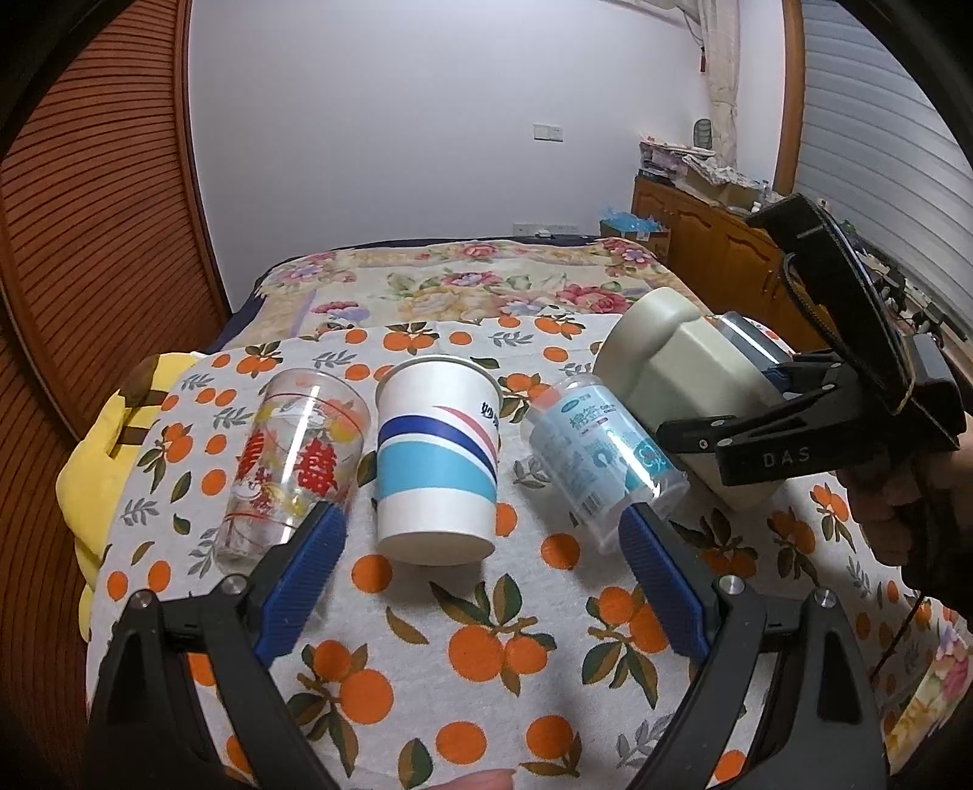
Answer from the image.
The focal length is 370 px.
Operator: In the real world, how long is the white paper cup? Reply in plain English.
Robot: Lengthwise, the white paper cup comes in at around 10.1 centimetres.
Operator: Quick check: width of the white paper cup? Reply in plain English.
Robot: For the white paper cup, the width is 5.5 centimetres.
Operator: Tell me how far into the scene the white paper cup sits, measured from the camera. Reply in plain English.
Robot: Along the camera's viewing axis, the white paper cup is 15.0 centimetres out.
Operator: What distance separates the orange-print cloth from the camera? Reply in plain English.
Robot: The orange-print cloth sits 14.3 centimetres from the camera.
Operator: Work out how far the orange-print cloth at (487, 645) is from the white paper cup at (435, 462). Reply in plain English.
Robot: The 3D distance between the orange-print cloth and the white paper cup comes to 8.7 centimetres.
